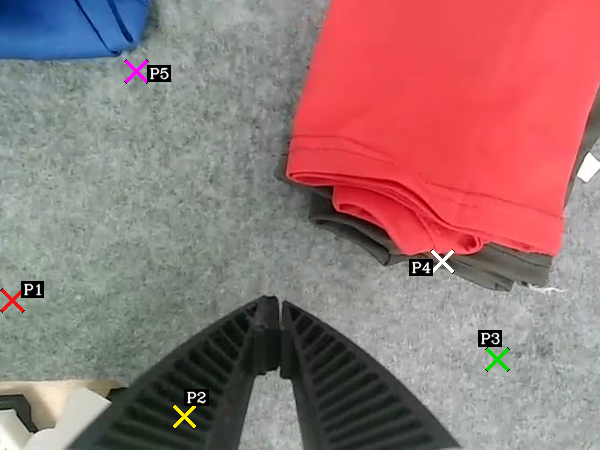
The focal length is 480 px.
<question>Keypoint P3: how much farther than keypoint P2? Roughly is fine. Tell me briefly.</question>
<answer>by 22 cm</answer>
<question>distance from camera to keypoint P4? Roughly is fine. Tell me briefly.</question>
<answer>Keypoint P4 sits about 27 cm away.</answer>
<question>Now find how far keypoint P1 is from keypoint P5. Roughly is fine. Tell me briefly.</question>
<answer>About 13 cm.</answer>
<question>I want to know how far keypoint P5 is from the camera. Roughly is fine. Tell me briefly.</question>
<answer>About 24 cm from the camera.</answer>
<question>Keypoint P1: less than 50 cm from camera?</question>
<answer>Yes</answer>
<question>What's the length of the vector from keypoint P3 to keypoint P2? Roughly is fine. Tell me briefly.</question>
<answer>Close to 27 cm.</answer>
